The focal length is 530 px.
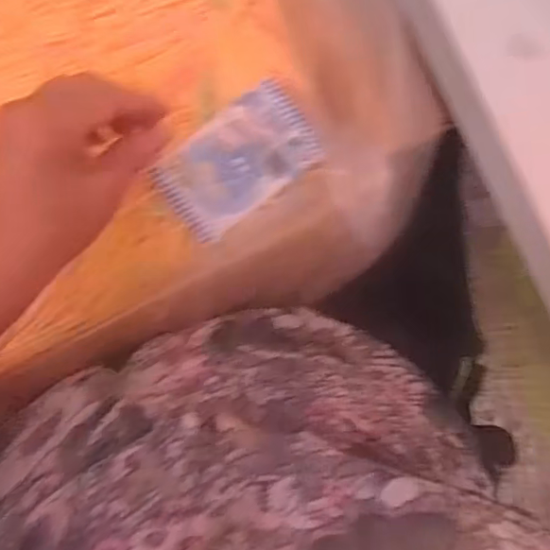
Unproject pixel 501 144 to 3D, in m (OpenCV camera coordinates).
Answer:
(0.147, -0.085, 0.325)

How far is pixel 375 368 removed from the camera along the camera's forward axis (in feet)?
1.21

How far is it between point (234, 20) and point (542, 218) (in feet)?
0.81

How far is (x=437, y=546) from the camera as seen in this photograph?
0.693ft

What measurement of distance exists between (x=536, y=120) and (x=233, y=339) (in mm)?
240

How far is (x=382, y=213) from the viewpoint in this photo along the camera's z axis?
31.7 centimetres

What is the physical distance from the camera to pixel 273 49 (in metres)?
0.36

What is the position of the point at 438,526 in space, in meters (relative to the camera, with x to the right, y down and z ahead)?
(0.065, 0.098, 0.219)

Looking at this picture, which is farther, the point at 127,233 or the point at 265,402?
the point at 127,233

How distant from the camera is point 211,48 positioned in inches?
14.07

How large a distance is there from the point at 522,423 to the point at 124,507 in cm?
93.2

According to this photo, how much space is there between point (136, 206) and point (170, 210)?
0.02 metres

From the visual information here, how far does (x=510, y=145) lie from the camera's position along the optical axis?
320mm

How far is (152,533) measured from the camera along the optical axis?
221 millimetres

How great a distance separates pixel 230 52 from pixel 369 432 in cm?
26.4

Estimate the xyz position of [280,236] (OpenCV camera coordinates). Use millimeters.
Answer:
(3, -24, 310)

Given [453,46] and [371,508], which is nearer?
[371,508]

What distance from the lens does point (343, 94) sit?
12.49 inches

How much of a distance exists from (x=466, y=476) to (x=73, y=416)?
0.829ft

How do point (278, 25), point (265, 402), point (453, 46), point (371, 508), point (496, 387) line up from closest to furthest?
point (371, 508)
point (265, 402)
point (453, 46)
point (278, 25)
point (496, 387)

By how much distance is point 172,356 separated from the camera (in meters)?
0.32

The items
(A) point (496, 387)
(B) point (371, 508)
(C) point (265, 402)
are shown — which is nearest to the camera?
(B) point (371, 508)

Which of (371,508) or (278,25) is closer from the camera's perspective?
(371,508)
